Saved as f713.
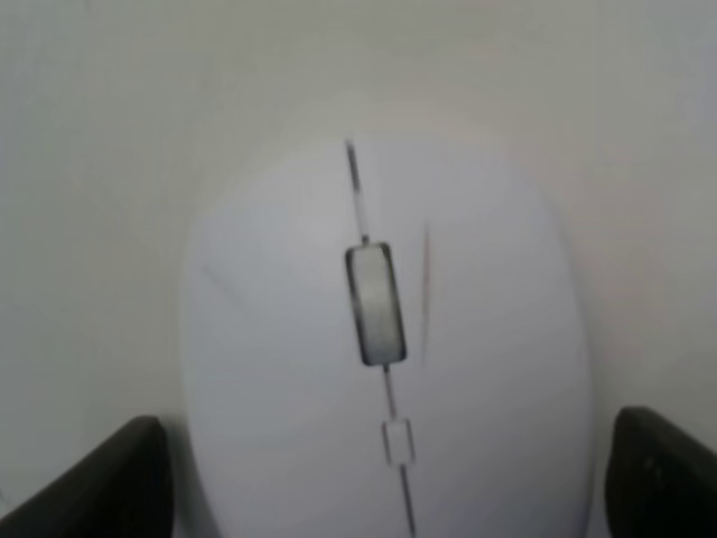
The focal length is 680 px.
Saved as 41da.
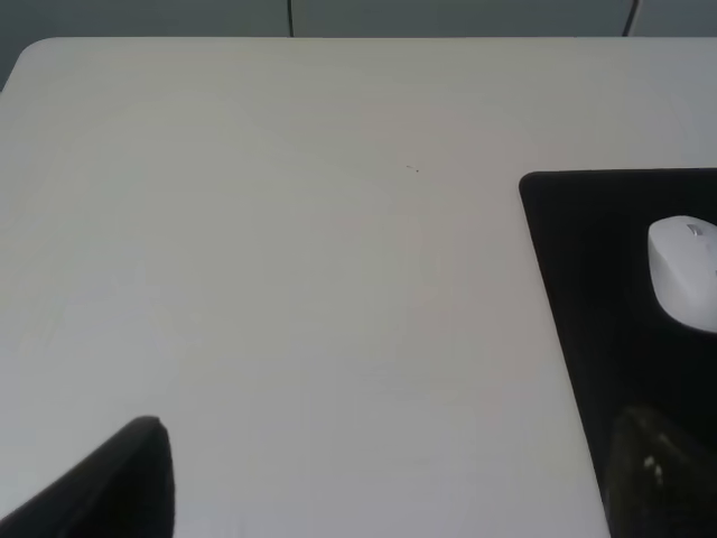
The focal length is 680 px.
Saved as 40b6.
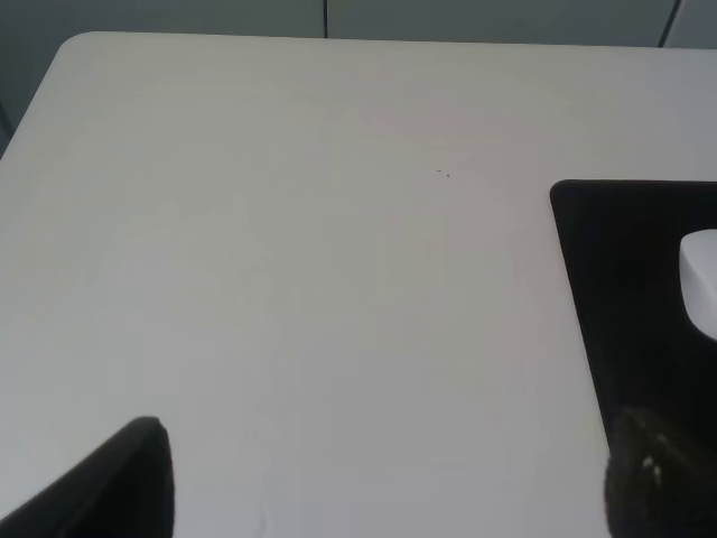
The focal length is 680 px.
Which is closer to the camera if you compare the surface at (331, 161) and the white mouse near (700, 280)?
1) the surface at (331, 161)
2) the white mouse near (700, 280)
2
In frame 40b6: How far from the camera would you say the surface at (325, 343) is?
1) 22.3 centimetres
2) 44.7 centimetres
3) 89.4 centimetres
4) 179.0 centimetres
2
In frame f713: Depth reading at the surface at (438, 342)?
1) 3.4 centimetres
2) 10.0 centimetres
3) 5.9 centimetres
2
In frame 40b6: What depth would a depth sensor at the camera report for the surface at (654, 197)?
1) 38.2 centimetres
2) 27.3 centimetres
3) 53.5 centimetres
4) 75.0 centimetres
3
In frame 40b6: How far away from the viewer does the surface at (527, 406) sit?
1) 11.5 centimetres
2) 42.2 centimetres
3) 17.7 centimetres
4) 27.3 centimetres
2
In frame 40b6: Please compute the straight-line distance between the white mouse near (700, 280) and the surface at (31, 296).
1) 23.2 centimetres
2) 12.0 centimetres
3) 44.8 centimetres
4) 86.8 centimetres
3
